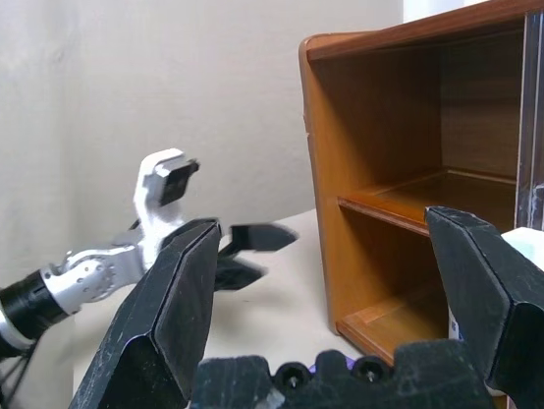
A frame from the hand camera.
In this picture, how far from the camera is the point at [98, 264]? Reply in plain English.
The camera sees the point at [98, 264] at a depth of 0.36 meters.
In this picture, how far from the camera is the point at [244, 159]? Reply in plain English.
The camera sees the point at [244, 159] at a depth of 0.84 meters.
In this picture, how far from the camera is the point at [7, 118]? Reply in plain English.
The camera sees the point at [7, 118] at a depth of 0.67 meters.
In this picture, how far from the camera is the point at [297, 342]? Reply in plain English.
The camera sees the point at [297, 342] at a depth of 0.46 meters.
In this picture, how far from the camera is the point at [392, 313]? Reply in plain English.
The camera sees the point at [392, 313] at a depth of 0.44 meters.
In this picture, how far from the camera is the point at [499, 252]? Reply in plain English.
The camera sees the point at [499, 252] at a depth of 0.08 meters.
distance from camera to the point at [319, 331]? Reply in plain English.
Looking through the camera, the point at [319, 331] is about 0.47 meters away.
